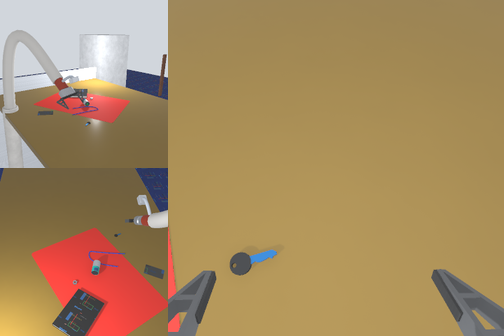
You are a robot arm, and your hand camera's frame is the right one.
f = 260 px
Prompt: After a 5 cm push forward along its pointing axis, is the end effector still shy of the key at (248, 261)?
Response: yes

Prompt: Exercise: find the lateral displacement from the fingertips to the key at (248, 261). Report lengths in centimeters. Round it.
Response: left by 5

